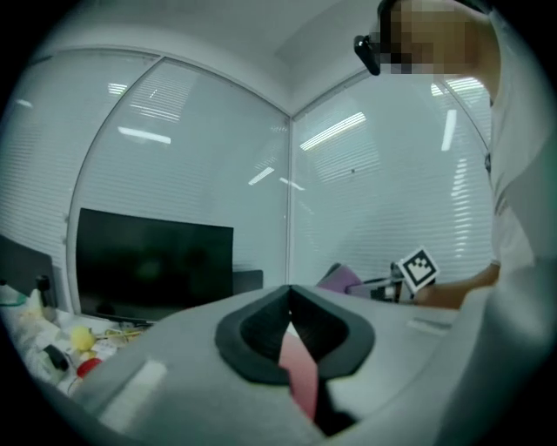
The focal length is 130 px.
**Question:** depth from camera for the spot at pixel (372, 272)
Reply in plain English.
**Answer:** Maybe 54.9 cm.

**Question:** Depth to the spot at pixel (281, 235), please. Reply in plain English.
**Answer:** It's 95.0 cm away.

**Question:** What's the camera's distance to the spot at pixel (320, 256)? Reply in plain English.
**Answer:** Roughly 78.2 cm from the viewpoint.

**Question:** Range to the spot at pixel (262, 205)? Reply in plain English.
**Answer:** 86.9 cm.

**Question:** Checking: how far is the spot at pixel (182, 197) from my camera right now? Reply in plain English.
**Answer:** The spot at pixel (182, 197) sits about 55.8 cm away.

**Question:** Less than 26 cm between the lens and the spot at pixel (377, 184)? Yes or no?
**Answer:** no

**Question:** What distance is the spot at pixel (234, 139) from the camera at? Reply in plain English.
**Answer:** The spot at pixel (234, 139) sits about 76.4 cm away.

